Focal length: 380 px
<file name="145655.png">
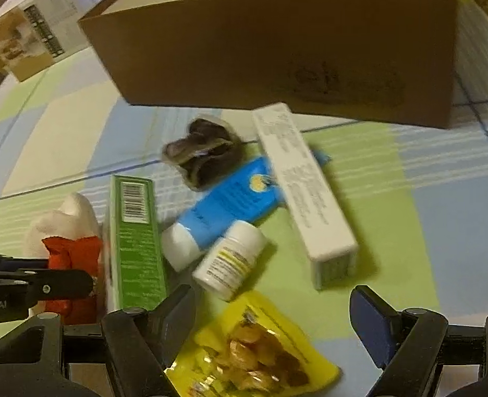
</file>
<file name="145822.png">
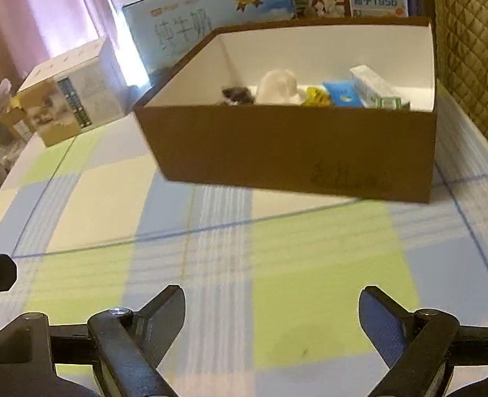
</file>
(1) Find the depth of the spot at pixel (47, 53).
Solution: 154.2 centimetres
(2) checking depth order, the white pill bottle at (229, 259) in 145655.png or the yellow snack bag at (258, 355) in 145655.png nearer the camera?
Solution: the yellow snack bag
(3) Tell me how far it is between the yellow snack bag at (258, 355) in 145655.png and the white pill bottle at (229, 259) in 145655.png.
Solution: 6.3 centimetres
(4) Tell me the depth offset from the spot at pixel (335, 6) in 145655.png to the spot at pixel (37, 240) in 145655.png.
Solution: 3.5 centimetres
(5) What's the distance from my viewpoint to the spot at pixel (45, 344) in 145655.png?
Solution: 7.3 centimetres
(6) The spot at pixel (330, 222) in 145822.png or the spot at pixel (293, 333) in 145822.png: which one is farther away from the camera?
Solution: the spot at pixel (330, 222) in 145822.png
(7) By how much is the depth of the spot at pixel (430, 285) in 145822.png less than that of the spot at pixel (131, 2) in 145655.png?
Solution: 7.8 centimetres
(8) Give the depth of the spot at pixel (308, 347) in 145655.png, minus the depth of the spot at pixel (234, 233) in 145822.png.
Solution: -22.1 centimetres
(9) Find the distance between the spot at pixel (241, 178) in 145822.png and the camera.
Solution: 46.8 centimetres
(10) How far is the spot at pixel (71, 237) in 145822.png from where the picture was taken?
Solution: 50.0 centimetres
